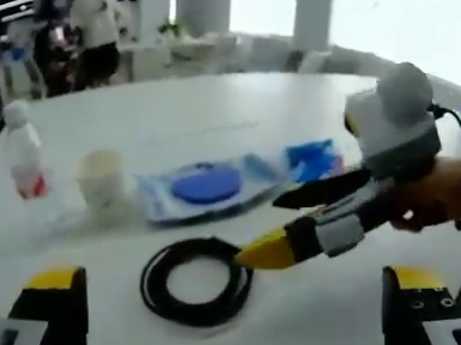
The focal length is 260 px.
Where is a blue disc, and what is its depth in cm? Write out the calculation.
Pixel: (205, 188)
Edge pixels: (173, 183), (242, 183)
Apparent size = 242 - 173 = 69 px
Actual size: about 10.5 cm
Distance = focal length * actual size / apparent size = 260 * 10.5 / 69 = 39.6 cm
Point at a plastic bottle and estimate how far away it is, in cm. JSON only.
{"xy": [25, 155], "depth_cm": 21.6}
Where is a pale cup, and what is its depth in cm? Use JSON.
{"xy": [104, 181], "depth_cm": 26.9}
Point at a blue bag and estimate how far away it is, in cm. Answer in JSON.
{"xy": [315, 161], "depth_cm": 45.1}
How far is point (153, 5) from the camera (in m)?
4.667
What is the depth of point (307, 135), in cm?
59.2
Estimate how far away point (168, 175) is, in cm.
40.7
